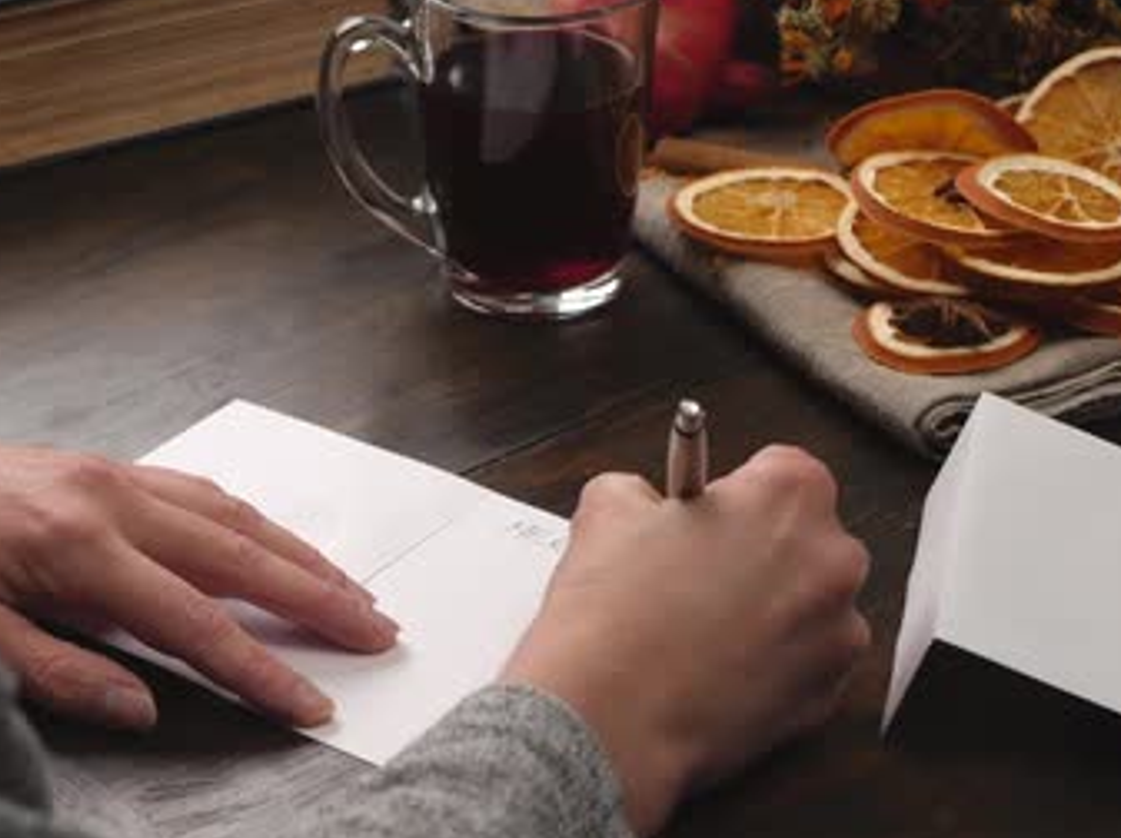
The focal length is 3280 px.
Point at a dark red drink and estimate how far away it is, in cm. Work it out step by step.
Location: (533, 157)
Edge pixels: (527, 290), (540, 31)
Size in the image = √((540 − 527)² + (290 − 31)²) = 259 px
True size ≈ 8.8 cm
Distance = focal length × true size / size in the image = 3280 × 8.8 / 259 = 111.4 cm
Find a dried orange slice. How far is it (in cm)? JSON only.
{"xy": [1049, 267], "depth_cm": 110.0}
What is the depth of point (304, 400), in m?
1.097
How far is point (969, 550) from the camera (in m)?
0.945
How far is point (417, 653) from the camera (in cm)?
95.5
